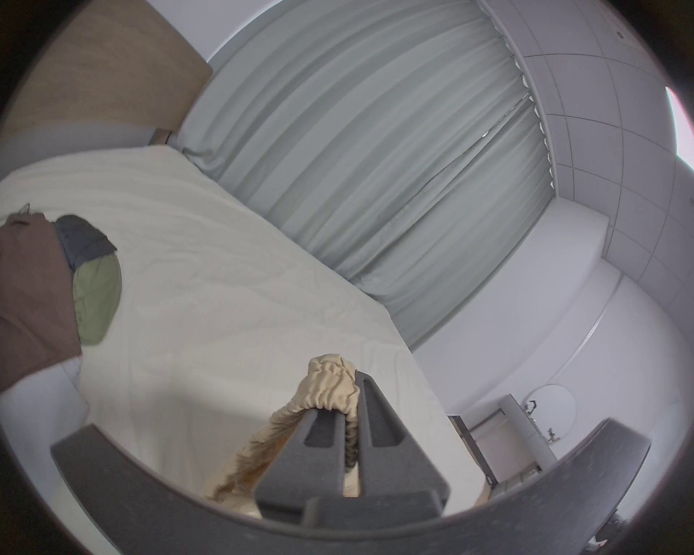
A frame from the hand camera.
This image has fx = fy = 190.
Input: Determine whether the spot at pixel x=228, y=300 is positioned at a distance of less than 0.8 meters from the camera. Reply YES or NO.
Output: YES
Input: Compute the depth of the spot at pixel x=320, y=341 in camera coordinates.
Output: 58.7 centimeters
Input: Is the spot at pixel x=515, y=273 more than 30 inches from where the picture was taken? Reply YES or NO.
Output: YES
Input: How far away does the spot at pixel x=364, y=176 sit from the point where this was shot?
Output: 105.4 centimeters
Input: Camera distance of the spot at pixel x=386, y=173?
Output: 107.9 centimeters
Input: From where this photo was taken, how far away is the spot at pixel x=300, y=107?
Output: 78.1 centimeters
